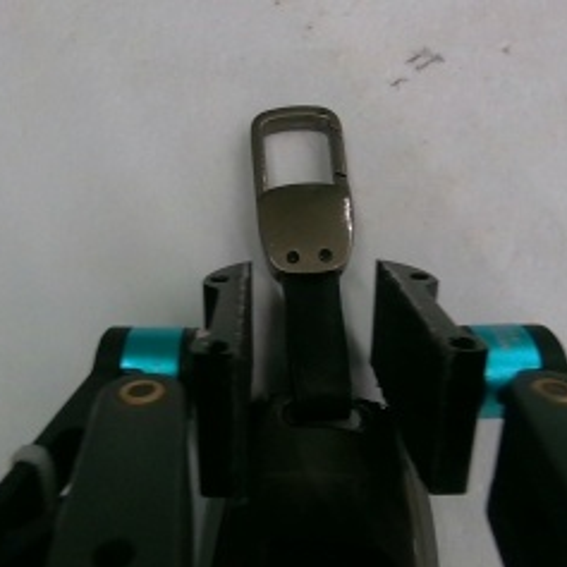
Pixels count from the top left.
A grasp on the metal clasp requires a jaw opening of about 2 cm.
